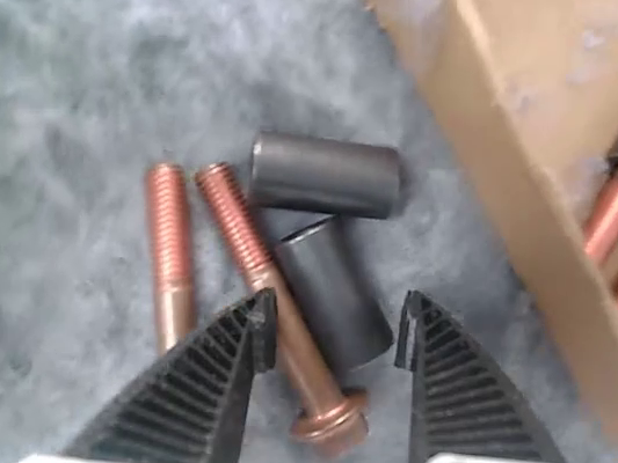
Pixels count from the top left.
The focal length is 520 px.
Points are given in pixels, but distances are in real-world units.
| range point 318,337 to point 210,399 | 3.7 cm |
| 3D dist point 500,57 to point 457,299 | 6.5 cm |
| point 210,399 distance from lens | 9.1 cm |
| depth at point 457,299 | 13.5 cm |
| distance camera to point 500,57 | 13.7 cm |
